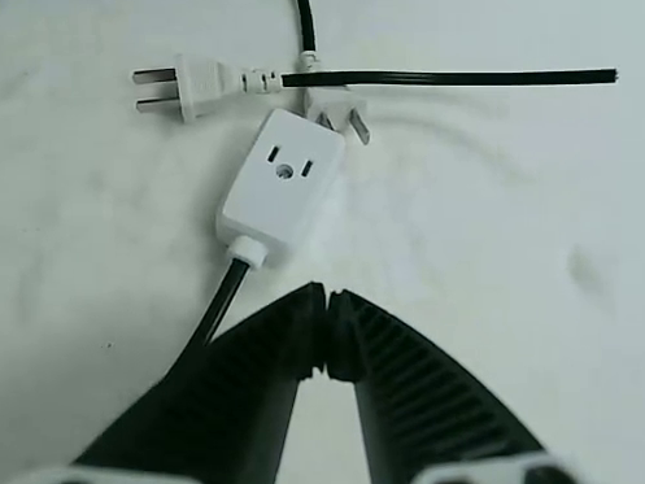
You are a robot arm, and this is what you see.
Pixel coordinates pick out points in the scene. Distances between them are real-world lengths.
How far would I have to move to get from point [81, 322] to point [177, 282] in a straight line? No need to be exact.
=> about 1 inch
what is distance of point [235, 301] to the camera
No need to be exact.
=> about 7 inches
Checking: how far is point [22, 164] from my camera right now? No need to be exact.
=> about 8 inches
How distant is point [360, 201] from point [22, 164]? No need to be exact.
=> about 4 inches
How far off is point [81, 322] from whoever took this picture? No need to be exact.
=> about 7 inches
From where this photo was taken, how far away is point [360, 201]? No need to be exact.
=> about 8 inches
